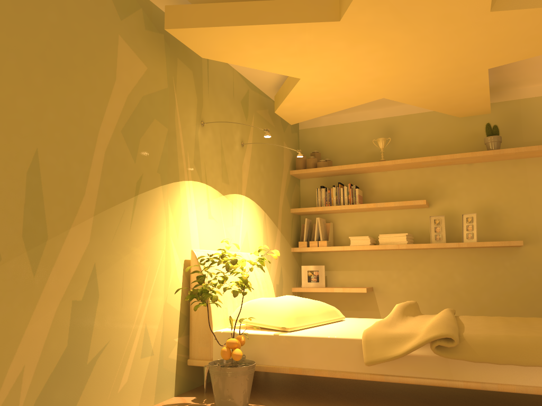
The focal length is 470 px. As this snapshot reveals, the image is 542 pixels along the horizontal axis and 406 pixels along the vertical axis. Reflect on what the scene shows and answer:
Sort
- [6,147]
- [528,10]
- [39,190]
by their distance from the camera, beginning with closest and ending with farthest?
[6,147] → [39,190] → [528,10]

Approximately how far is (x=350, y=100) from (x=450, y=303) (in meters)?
2.10

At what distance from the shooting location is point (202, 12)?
8.98 ft

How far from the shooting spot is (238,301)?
129 inches

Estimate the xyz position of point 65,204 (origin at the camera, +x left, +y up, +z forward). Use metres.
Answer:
(0.96, -0.01, 2.18)

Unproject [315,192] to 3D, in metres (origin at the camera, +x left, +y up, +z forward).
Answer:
(-0.48, 0.11, 5.05)

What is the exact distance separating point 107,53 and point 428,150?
3.23 meters

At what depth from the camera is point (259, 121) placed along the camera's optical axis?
4259mm

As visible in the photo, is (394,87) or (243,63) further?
(394,87)

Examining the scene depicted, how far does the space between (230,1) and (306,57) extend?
60 centimetres

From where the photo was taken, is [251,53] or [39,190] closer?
[39,190]

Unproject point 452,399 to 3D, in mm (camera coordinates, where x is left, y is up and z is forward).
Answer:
(-1046, -1137, 2707)

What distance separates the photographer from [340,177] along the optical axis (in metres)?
4.96

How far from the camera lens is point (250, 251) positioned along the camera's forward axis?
12.8 ft

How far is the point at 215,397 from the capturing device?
8.16ft

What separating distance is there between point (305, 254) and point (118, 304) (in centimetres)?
281

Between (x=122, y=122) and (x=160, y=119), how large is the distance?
0.36 meters

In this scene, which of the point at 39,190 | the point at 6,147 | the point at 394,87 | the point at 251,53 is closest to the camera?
the point at 6,147

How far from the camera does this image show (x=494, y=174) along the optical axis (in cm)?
436

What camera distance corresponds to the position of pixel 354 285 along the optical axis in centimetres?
476

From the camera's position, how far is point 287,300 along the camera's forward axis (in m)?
3.16

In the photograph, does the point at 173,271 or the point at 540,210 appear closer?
the point at 173,271

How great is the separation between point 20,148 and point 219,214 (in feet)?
5.48
